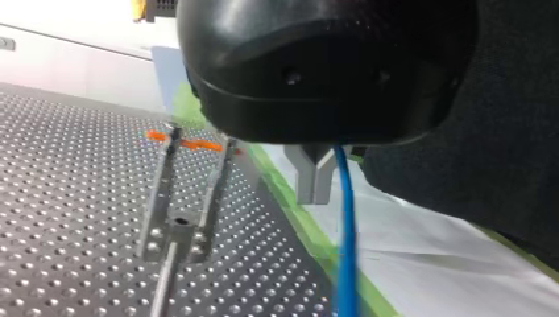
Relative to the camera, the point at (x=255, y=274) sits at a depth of 38 cm.
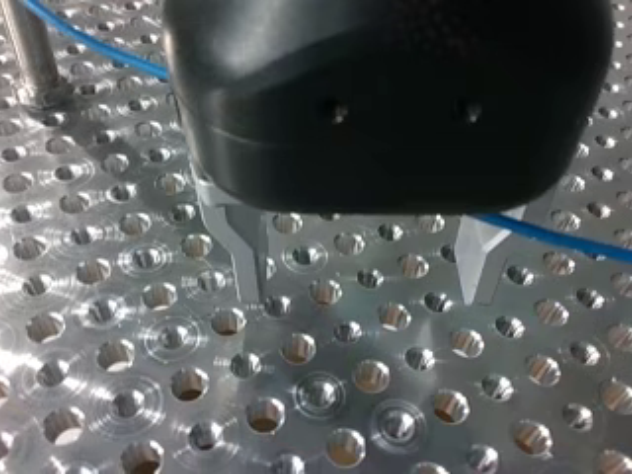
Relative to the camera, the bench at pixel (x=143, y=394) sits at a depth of 14 cm.
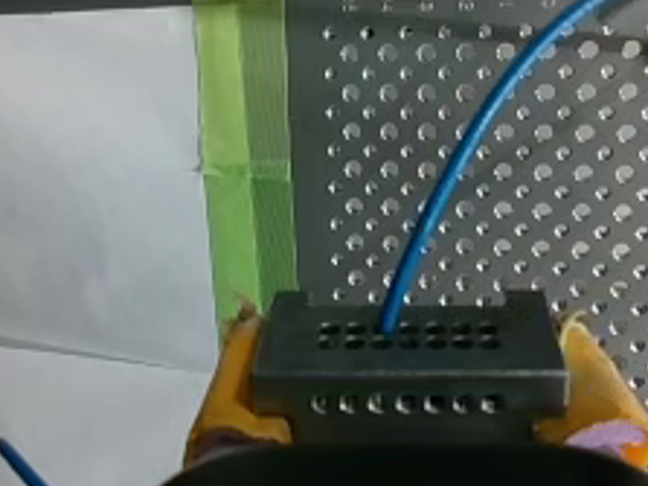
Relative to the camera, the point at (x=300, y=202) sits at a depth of 48 cm.
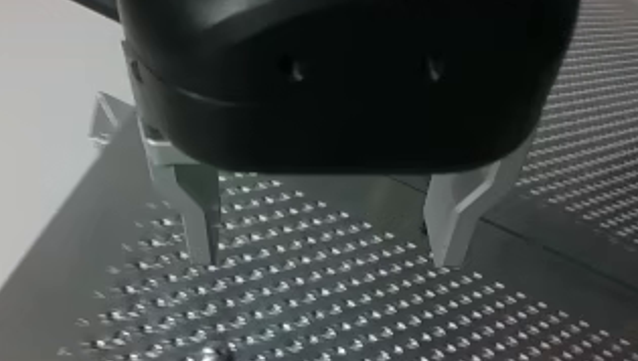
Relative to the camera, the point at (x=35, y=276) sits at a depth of 35 cm.
